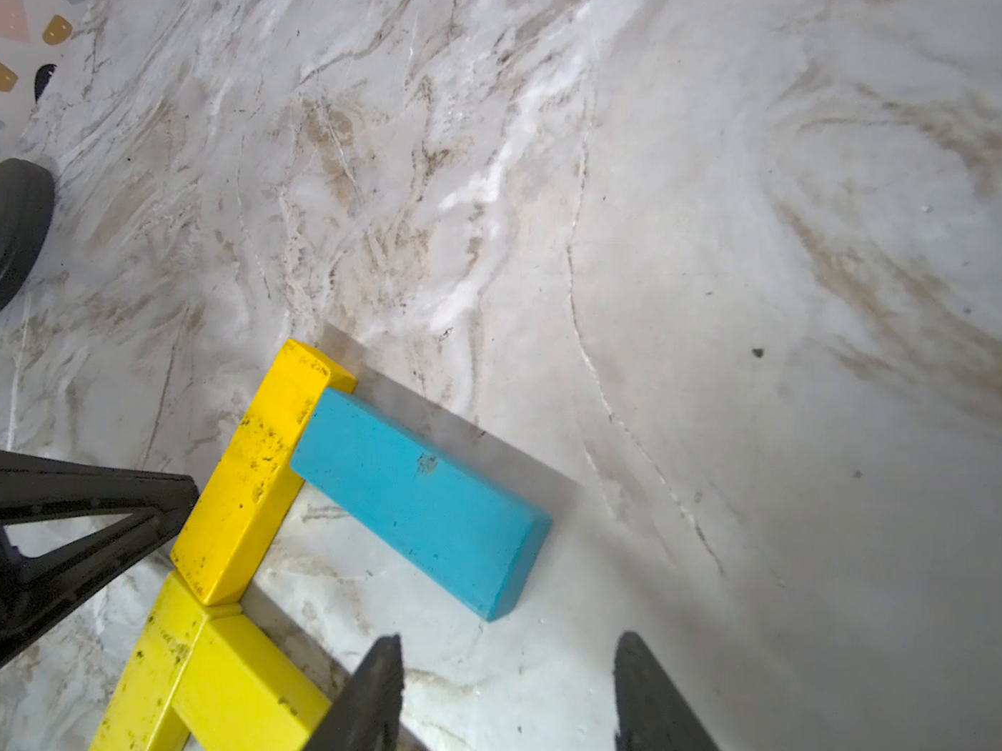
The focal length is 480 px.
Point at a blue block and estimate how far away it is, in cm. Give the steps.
Position in the image: (468, 531)
Edge pixels: (391, 545), (445, 454)
Size in the image = sqrt((445 - 391)^2 + (545 - 454)^2) = 106 px
True size ≈ 3.0 cm
Distance = focal length * true size / size in the image = 480 * 3.0 / 106 = 13.6 cm
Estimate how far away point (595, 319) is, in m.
0.148
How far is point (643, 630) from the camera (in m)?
0.123
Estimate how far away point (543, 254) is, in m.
0.161
